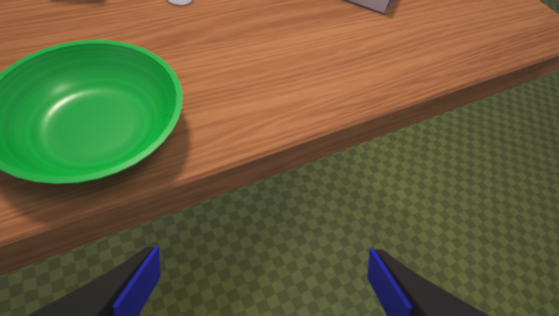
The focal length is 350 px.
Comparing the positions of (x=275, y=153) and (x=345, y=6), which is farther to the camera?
(x=345, y=6)

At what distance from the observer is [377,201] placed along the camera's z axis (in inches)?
50.01

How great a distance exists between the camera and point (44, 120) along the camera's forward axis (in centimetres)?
18.1

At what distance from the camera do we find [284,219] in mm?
1184

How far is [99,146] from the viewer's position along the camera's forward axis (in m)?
0.177

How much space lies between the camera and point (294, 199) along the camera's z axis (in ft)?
4.042

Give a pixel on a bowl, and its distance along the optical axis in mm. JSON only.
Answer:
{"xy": [85, 110], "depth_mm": 189}

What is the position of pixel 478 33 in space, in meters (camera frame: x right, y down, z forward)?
(0.163, -0.103, 0.285)

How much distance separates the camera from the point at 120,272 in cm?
9.2

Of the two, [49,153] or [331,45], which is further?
[331,45]

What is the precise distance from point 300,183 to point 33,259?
1121 millimetres

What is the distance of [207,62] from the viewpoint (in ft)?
0.746

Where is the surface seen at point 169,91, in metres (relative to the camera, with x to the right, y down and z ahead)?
(-0.059, -0.036, 0.187)

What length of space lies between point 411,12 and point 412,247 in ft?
3.440

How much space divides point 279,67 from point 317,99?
0.036 m

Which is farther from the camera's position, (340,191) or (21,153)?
(340,191)

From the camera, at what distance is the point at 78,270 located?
101.4 cm

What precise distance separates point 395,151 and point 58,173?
138.0 centimetres
